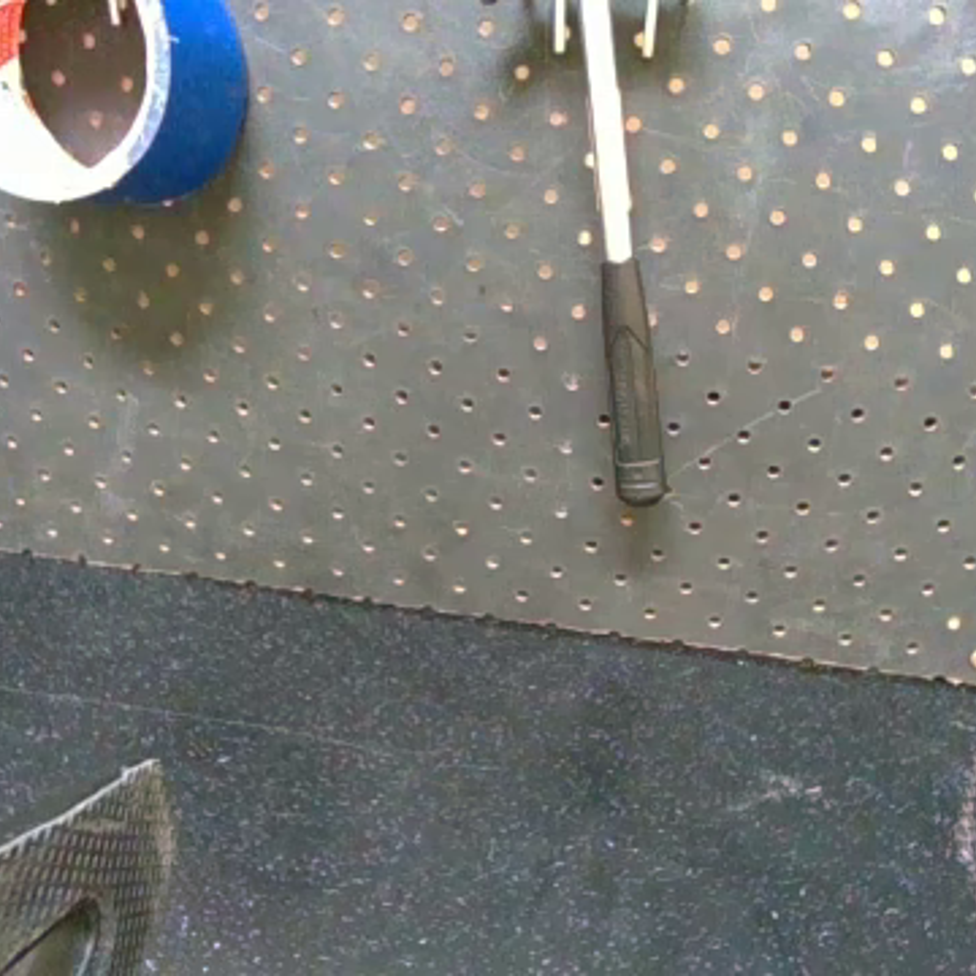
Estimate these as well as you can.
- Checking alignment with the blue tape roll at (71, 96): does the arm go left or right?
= left
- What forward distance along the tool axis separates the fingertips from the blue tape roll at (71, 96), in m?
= 0.273
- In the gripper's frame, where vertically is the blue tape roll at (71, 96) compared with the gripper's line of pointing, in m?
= 0.050 up
